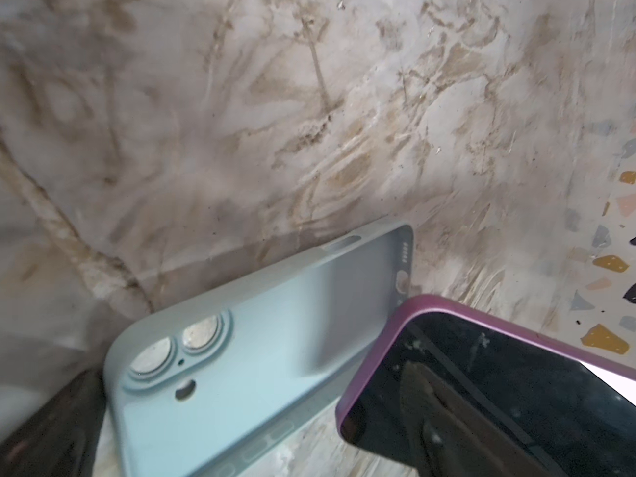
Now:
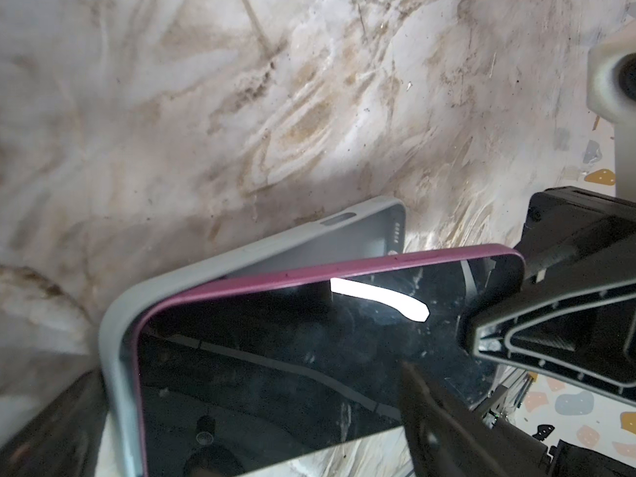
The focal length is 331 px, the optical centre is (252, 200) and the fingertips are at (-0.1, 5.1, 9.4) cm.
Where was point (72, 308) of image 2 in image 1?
[142, 301]
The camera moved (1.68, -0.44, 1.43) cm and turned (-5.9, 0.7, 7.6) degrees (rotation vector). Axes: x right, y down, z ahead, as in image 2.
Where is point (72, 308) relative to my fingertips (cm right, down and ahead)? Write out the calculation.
Same point in image 1: (142, 301)
Lens distortion: small
Corrected for the turn = (142, 301) rotated by (5.9, -0.7, -7.6) degrees = (152, 279)
Shift in x = 152 - 72 = 80 px
Pixels from centre = 152 - 252 = -100 px
Depth = (focal length · move right - pixels from centre · move ahead) / shift = (331 · 1.68 - (-100) · 1.43) / 80 = (556.08 - (-143)) / 80 = 699.08 / 80 = 8.7 cm
Right of the camera ≈ -4.7 cm
Down from the camera ≈ 2.6 cm
From the fingertips = (right, down, depth) - fingertips = (-4.7, 2.6, 8.7) - (-0.1, 5.1, 9.4) = (-4.6, -2.5, -0.7) cm
Between the fingers? no
